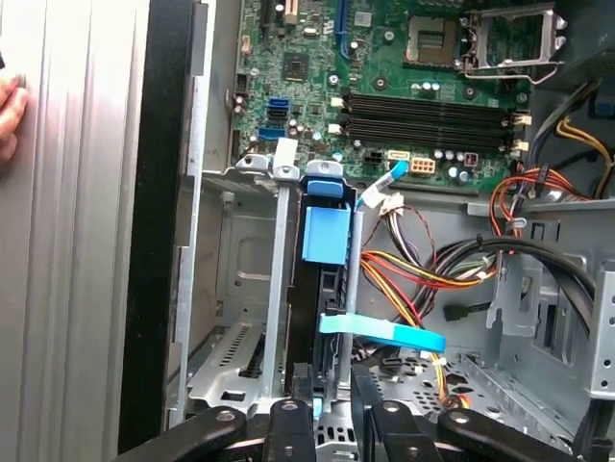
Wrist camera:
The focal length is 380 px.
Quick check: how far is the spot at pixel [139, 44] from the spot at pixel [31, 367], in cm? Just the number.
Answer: 30.9
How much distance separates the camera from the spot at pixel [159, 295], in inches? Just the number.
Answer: 6.5
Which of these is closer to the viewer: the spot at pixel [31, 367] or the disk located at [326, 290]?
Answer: disk located at [326, 290]
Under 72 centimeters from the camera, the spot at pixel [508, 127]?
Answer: Yep
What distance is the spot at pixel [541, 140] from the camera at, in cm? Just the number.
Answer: 30.6
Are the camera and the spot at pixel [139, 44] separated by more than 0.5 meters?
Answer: Nope
